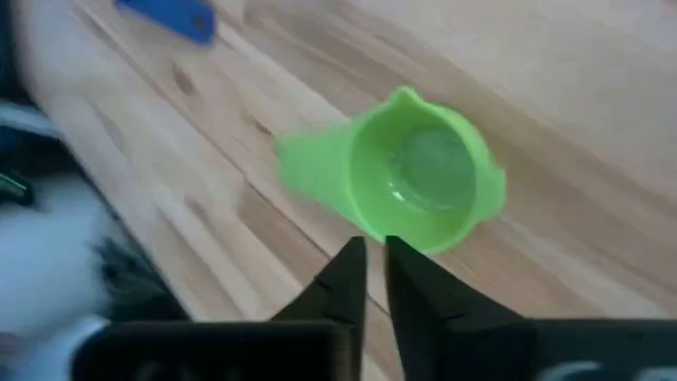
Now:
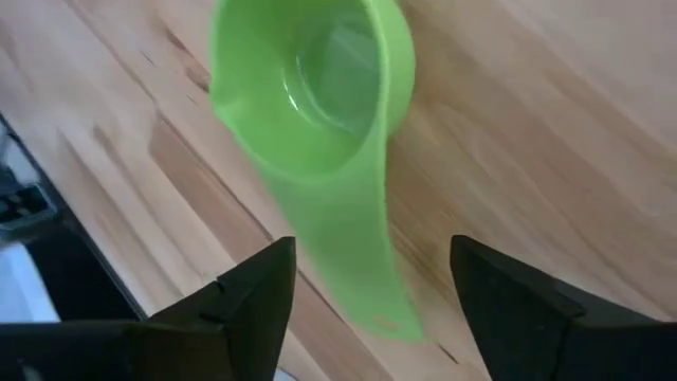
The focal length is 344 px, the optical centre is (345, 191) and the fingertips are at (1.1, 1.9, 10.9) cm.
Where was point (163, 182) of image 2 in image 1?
[248, 237]
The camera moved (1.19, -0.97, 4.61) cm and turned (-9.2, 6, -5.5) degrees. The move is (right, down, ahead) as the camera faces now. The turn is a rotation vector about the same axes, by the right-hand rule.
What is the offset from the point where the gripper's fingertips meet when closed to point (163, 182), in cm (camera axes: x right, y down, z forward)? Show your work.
Same point in image 1: (248, 237)
Lens distortion: small
Without the rotation = (248, 237) rotated by (9.2, -6, 5.5) degrees = (207, 171)
Shift in x = 207 − 163 = 44 px
Pixels from centre = 207 − 345 = -138 px
Depth = (focal length × move right − pixels from centre × move ahead) / shift = (344 × 1.19 − (-138) × 4.61) / 44 = (409.36 − (-636.18)) / 44 = 1045.54 / 44 = 23.8 cm
Right of the camera = (x − centre x) × depth / focal length = (163 − 345) × 23.8 / 344 = -12.6 cm
Down from the camera = (y − centre y) × depth / focal length = (182 − 191) × 23.8 / 344 = -0.6 cm
From the fingertips = (right, down, depth) − fingertips = (-12.6, -0.6, 23.8) − (1.1, 1.9, 10.9) = (-13.7, -2.5, 12.9) cm
Is that point where the fingertips would close? no
